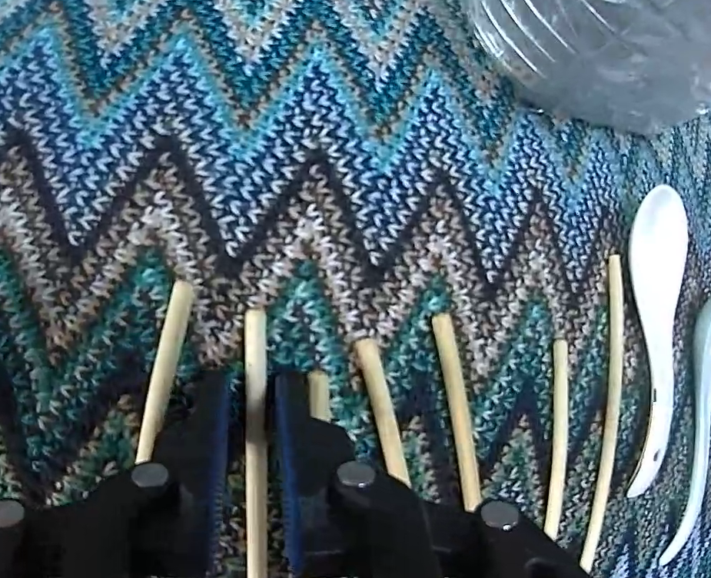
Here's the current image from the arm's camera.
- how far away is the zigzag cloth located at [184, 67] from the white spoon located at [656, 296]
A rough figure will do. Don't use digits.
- Two hundred five millimetres
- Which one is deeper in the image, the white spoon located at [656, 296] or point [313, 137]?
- The white spoon located at [656, 296]
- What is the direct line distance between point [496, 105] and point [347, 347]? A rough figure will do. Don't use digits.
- One hundred seven millimetres
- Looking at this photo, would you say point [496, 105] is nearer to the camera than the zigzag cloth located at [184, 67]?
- No
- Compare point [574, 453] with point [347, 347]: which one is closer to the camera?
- Point [347, 347]
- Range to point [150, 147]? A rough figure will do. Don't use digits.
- One hundred sixteen millimetres
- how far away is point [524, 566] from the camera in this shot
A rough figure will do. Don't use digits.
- Sixty-three millimetres
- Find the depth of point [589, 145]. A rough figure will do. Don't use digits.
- One hundred eighty-three millimetres
